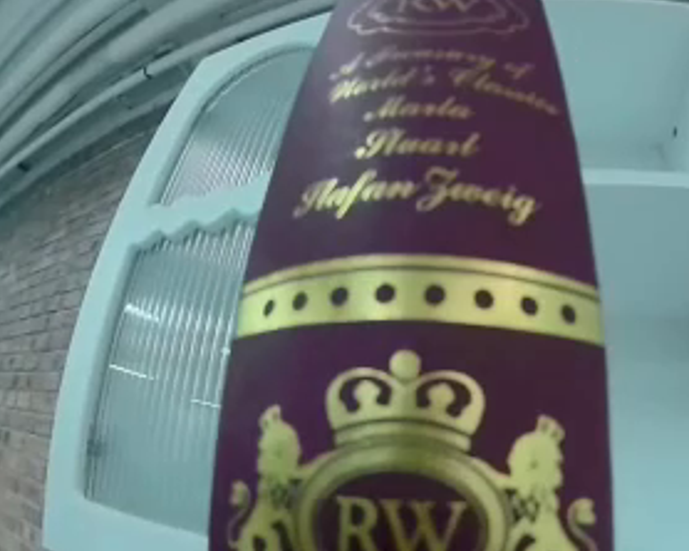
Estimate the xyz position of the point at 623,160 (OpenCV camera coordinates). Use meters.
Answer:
(0.401, -0.200, 0.473)

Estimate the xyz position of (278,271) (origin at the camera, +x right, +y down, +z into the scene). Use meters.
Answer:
(-0.012, -0.001, 0.071)

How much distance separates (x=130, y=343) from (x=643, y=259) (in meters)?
0.48

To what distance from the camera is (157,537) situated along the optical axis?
22.5 centimetres

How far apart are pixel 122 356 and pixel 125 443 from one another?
0.08 meters

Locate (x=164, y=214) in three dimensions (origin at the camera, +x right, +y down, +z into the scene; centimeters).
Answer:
(-17.7, -6.4, 38.4)

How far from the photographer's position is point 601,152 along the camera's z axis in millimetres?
493

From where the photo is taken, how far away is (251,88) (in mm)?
468

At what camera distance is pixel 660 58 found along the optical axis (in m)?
0.36

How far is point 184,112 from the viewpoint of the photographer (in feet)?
1.61

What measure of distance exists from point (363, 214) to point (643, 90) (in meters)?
0.58

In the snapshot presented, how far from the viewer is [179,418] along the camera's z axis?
27.4 cm

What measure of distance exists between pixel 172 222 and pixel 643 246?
434mm

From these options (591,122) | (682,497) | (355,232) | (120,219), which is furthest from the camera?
(591,122)

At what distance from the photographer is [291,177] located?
3.21 inches

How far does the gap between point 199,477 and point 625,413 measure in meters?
0.43

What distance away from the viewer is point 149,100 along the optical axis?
5.194 feet

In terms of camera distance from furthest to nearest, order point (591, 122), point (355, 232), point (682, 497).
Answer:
point (591, 122), point (682, 497), point (355, 232)

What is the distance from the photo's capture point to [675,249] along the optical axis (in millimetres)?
258

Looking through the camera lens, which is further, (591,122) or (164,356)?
(591,122)

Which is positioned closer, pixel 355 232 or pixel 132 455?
pixel 355 232

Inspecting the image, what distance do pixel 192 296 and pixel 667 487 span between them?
20.52 inches
